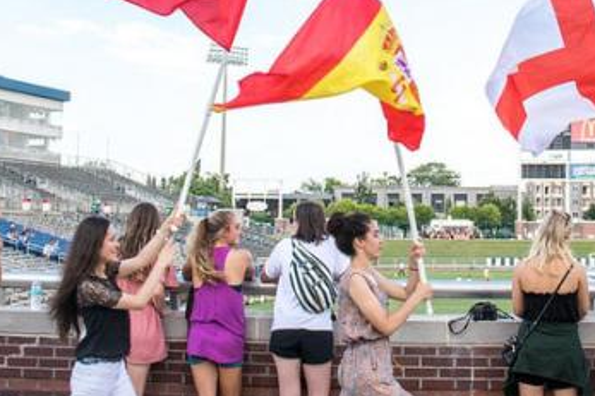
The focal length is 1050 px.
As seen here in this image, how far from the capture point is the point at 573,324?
21.7ft

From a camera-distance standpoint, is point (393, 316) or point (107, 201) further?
point (107, 201)

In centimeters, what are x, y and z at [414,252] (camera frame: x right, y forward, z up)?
(70, 632, -33)

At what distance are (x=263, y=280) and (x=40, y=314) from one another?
1684 millimetres

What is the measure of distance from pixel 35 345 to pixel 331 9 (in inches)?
124

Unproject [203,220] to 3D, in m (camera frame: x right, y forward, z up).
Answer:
(-0.61, 6.87, -0.14)

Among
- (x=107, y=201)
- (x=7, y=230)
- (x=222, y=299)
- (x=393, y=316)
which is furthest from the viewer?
(x=107, y=201)

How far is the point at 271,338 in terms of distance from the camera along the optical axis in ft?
22.8

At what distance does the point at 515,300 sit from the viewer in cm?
666

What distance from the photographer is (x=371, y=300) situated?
596 centimetres

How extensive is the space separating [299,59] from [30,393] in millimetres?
3061

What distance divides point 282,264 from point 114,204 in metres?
62.9

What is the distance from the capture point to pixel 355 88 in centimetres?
691

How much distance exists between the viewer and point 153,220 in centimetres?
690

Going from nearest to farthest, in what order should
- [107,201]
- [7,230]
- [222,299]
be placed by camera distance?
1. [222,299]
2. [7,230]
3. [107,201]

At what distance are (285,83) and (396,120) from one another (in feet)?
3.10

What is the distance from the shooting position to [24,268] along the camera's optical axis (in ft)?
138

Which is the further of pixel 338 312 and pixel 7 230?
pixel 7 230

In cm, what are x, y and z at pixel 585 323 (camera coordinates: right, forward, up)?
(197, 713, -86)

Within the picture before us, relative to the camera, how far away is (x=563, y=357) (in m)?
6.58

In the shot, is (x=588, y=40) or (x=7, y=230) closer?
(x=588, y=40)

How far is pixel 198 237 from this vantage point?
7010 mm

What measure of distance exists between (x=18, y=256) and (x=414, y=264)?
38.6 m
